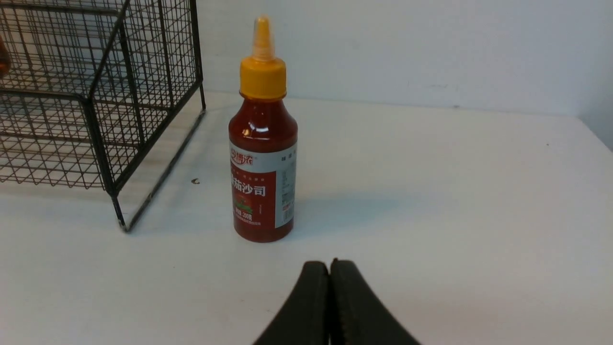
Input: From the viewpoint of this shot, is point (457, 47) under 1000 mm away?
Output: yes
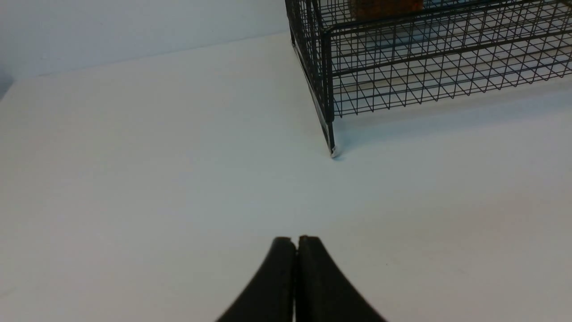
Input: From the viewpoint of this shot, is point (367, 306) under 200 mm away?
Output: yes
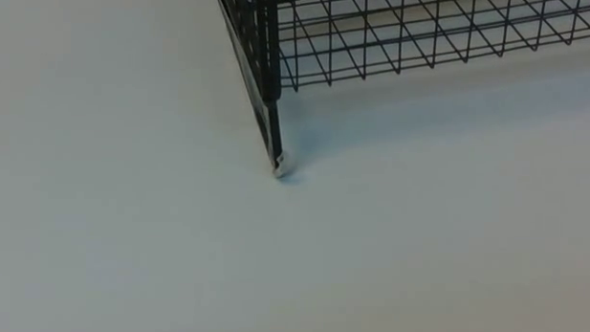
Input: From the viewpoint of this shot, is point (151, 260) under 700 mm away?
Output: yes
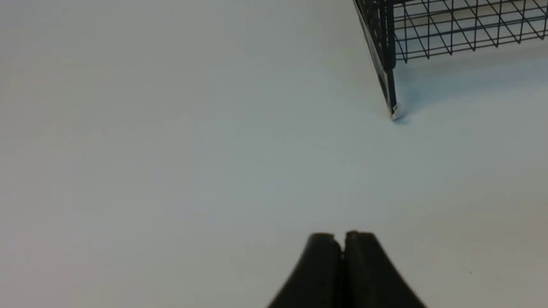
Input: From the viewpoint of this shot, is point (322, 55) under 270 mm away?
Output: no
